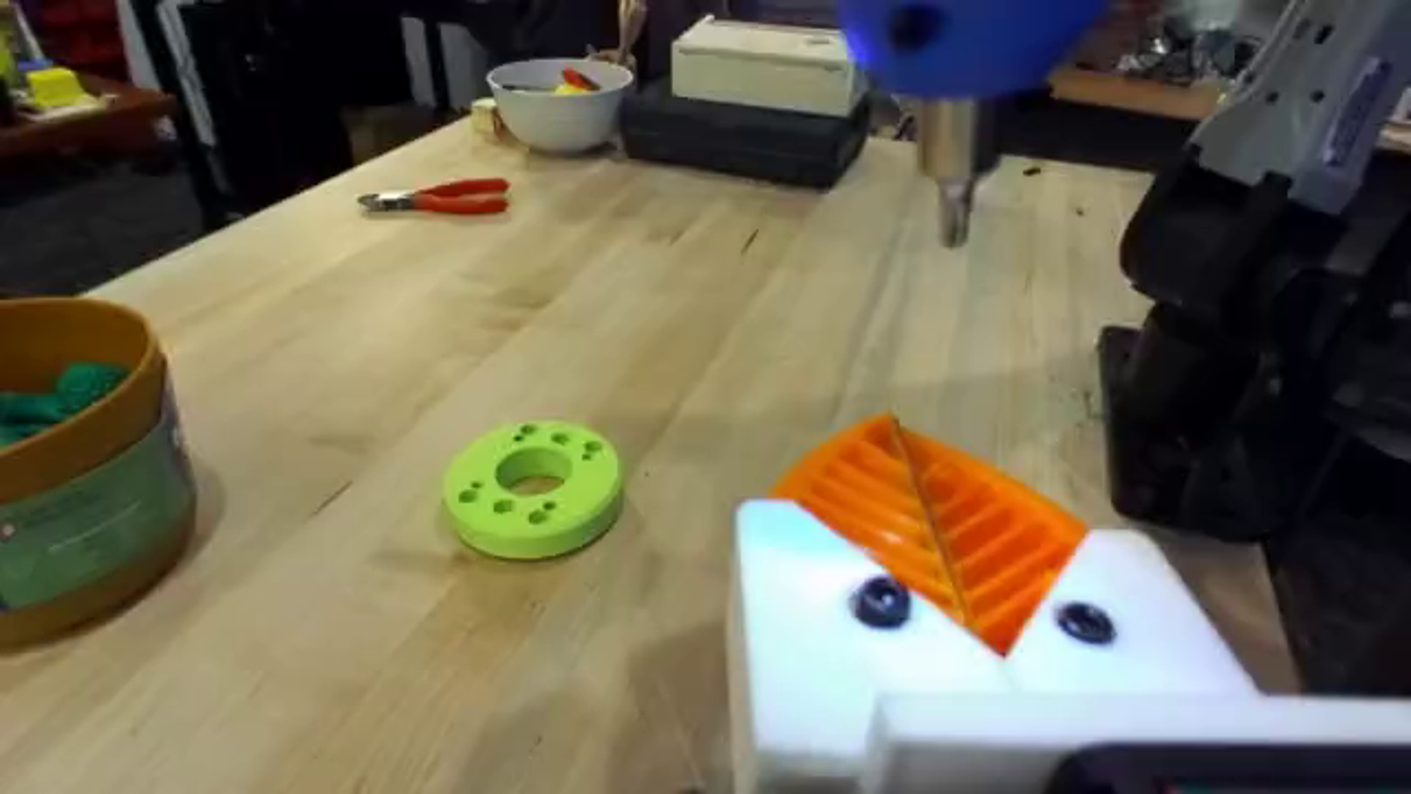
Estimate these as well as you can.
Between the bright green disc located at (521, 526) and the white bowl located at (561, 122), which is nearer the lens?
the bright green disc
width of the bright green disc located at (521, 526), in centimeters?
about 8.4 cm
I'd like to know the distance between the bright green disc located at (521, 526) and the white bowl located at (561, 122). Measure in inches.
about 21.8 in
